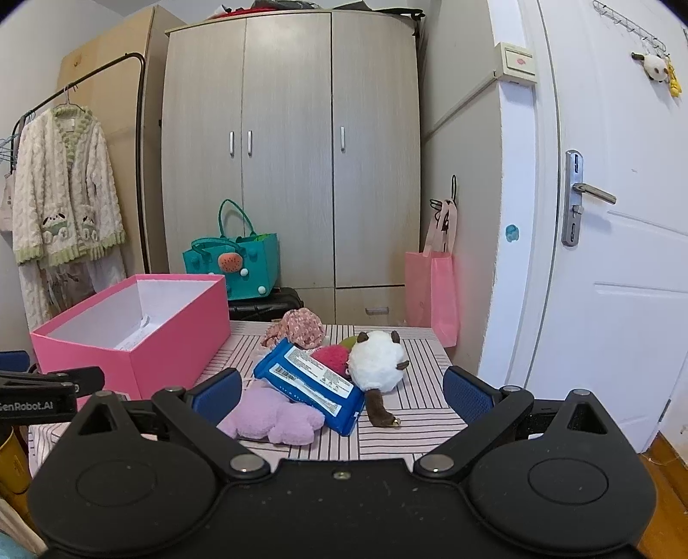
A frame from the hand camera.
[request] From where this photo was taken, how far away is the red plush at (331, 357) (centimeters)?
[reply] 41.9 cm
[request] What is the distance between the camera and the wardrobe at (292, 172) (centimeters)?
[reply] 115.1 cm
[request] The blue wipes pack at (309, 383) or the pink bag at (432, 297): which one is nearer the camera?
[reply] The blue wipes pack
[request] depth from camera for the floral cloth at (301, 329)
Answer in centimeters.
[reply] 47.9 cm
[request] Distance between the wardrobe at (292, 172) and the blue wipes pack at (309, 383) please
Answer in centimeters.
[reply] 98.7 cm
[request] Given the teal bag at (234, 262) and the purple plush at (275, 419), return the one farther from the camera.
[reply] The teal bag
